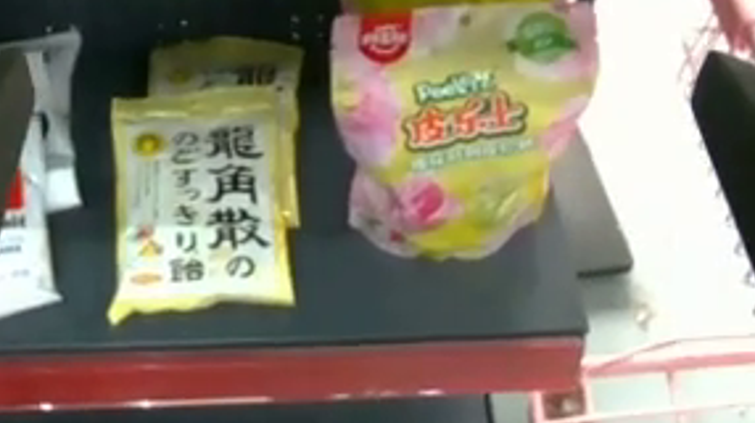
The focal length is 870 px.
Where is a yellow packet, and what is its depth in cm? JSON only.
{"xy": [199, 146], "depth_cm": 67.9}
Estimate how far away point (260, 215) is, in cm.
66.1
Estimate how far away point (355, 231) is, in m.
0.680
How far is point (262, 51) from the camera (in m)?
0.749
